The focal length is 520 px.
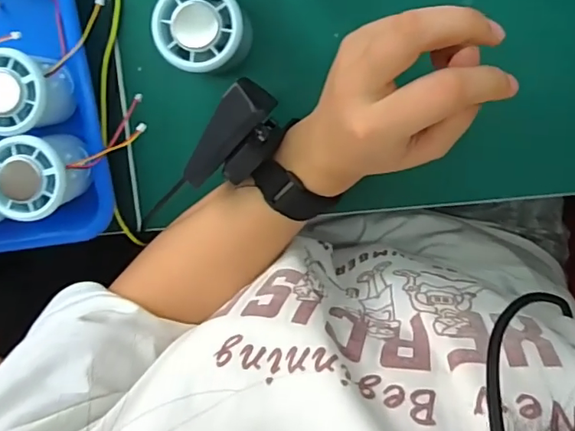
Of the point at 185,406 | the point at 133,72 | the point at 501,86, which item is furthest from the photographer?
the point at 133,72

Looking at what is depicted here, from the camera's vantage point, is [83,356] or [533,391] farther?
[83,356]

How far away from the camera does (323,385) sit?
25.6 cm

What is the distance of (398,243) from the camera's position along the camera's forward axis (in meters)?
0.467

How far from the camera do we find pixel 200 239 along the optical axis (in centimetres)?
35.8

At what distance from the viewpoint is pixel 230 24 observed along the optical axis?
314mm

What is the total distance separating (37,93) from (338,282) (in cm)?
24.0

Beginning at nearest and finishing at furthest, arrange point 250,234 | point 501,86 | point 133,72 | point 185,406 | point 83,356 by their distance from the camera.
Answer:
point 501,86 < point 185,406 < point 83,356 < point 250,234 < point 133,72

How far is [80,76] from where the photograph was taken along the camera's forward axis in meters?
0.356

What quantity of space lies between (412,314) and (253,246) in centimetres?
10.6

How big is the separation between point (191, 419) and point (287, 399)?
4.4cm

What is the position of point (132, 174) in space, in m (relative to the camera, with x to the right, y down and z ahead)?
(-0.118, -0.033, 0.399)

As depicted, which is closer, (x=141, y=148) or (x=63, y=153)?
(x=63, y=153)

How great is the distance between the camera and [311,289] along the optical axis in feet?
1.039

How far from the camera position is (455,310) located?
0.312 m

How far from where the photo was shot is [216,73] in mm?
367

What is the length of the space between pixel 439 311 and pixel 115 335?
18.7 centimetres

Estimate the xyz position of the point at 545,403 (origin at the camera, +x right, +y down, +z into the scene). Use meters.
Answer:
(0.114, 0.081, 0.246)

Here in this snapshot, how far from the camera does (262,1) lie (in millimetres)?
365

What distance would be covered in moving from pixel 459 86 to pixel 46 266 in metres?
0.838

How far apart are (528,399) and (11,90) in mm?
342

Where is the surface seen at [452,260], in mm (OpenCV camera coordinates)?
(140, 36, 458)

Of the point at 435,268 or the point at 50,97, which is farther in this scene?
the point at 435,268
